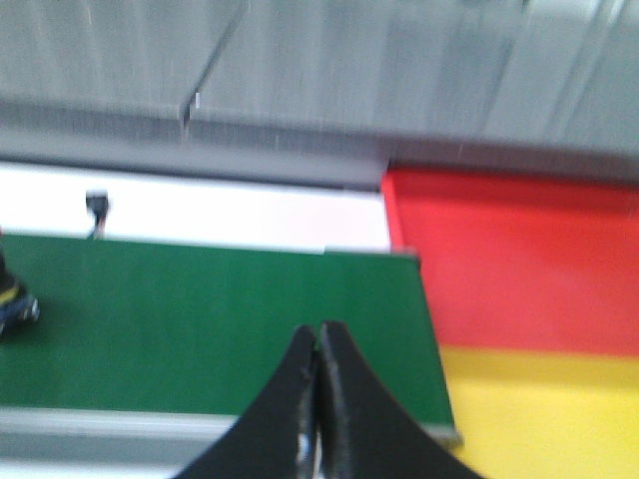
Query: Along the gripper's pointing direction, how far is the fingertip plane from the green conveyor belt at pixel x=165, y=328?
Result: Approx. 0.180 metres
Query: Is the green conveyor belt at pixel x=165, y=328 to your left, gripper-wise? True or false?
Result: True
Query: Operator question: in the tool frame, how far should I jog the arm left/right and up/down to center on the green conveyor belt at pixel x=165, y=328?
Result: 0.103 metres to the left / 0.104 metres down
